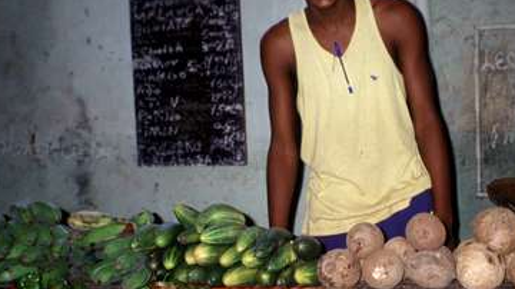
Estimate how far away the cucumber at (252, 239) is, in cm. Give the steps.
Endpoints: (258, 226), (238, 251)
Actual size ≈ 14.6 cm
Size in the image = √((258 - 238)² + (251 - 226)²) = 32 px
Focal length ≈ 740 px
Distance from the camera = focal length · actual size / size in the image = 740 · 14.6 / 32 = 337.6 cm
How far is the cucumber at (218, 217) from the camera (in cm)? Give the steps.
Endpoints: (196, 221), (246, 216)
Actual size ≈ 24.6 cm
Size in the image = √((246 - 196)² + (221 - 216)²) = 50 px
Distance from the camera = focal length · actual size / size in the image = 740 · 24.6 / 50 = 364.1 cm
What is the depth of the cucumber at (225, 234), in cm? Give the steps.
Endpoints: (199, 236), (244, 230)
Actual size ≈ 21.3 cm
Size in the image = √((244 - 199)² + (236 - 230)²) = 45 px
Distance from the camera = focal length · actual size / size in the image = 740 · 21.3 / 45 = 350.3 cm
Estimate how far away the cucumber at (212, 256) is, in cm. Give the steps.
Endpoints: (193, 247), (225, 250)
Actual size ≈ 14.8 cm
Size in the image = √((225 - 193)² + (250 - 247)²) = 32 px
Distance from the camera = focal length · actual size / size in the image = 740 · 14.8 / 32 = 342.2 cm
